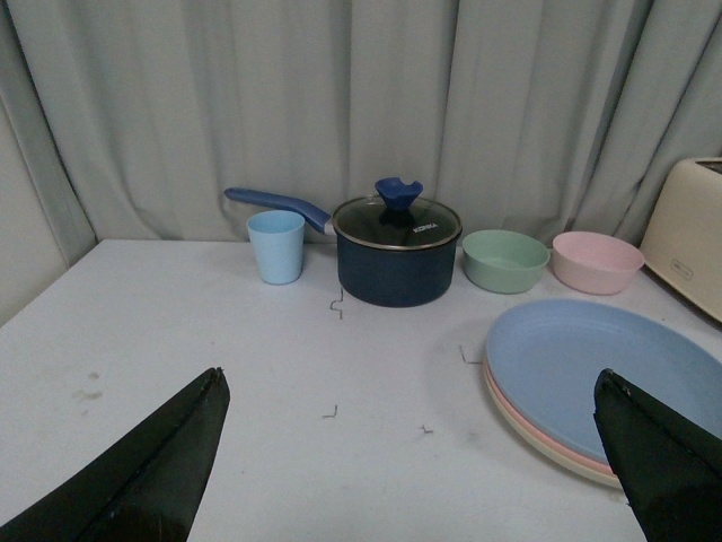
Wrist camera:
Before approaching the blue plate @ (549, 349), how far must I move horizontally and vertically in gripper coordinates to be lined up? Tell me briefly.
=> It's 199 millimeters to the right and 245 millimeters down.
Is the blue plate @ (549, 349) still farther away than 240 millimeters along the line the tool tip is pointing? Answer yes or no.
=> yes
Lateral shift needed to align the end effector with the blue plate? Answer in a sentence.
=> The left-right offset of the blue plate with respect to the end effector is 199 millimeters to the right.
